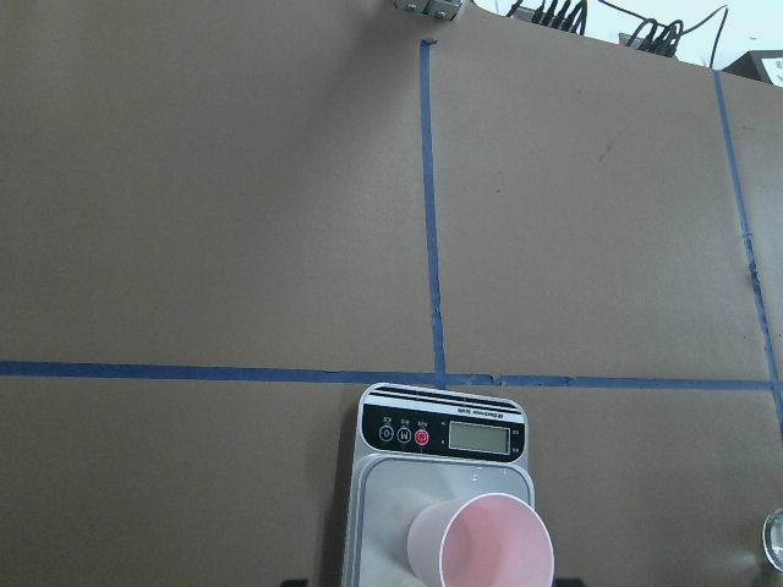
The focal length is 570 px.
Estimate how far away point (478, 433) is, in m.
0.464
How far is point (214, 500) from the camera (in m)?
0.406
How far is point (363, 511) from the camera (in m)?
0.407
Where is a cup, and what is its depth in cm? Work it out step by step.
Pixel: (485, 541)
Edges: (408, 539), (549, 539)
Apparent size = 549 - 408 = 141 px
Physical size: about 9.7 cm
Depth = focal length * physical size / apparent size = 570 * 9.7 / 141 = 39.2 cm
